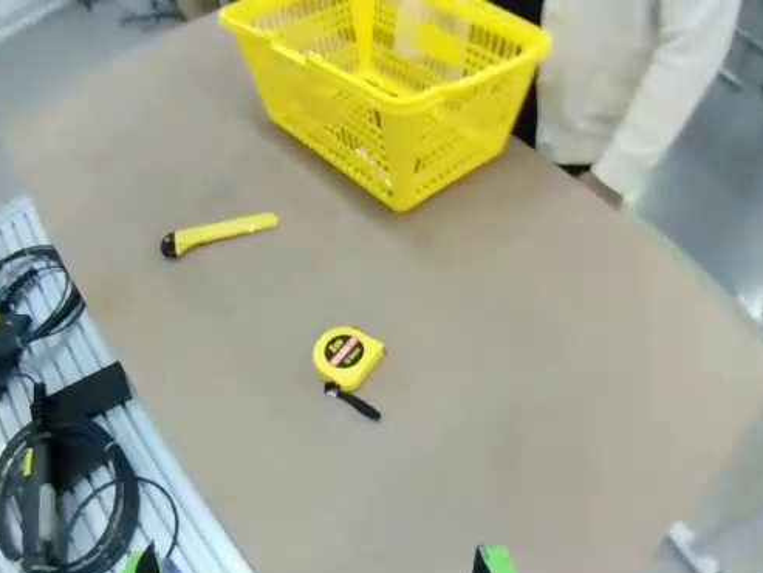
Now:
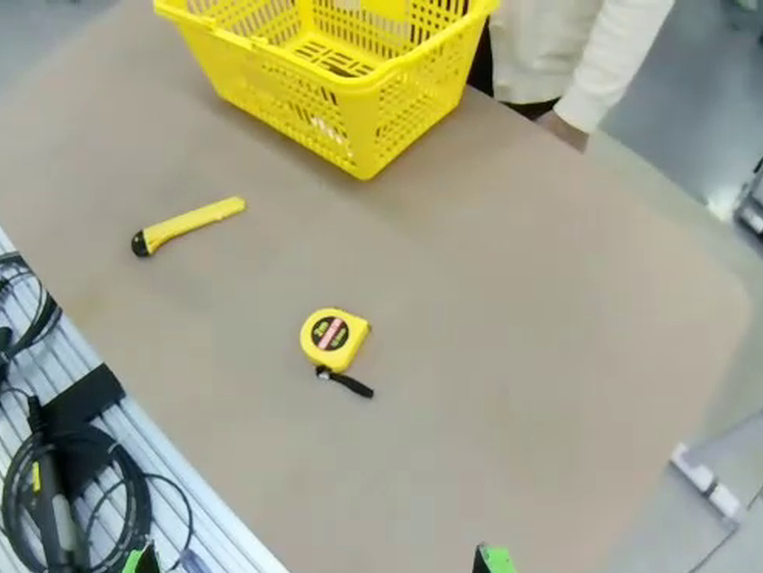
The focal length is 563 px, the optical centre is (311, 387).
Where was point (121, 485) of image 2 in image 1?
[112, 485]
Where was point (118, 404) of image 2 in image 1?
[122, 405]
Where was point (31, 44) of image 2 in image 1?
[97, 62]
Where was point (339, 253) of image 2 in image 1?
[365, 278]
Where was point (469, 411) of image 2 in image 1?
[477, 447]
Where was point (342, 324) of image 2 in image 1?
[358, 343]
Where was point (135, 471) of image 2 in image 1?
[128, 473]
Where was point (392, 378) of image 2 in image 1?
[401, 403]
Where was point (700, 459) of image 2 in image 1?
[706, 549]
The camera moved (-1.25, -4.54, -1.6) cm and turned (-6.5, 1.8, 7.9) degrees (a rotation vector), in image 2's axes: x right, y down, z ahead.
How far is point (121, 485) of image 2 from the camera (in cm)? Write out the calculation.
Match in image 1: (112, 485)
Lens distortion: too large to triangulate
Depth by eye ≈ 70.6 cm
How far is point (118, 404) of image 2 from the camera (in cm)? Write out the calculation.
Match in image 1: (122, 405)
Lens distortion: too large to triangulate
Depth by eye ≈ 74.3 cm
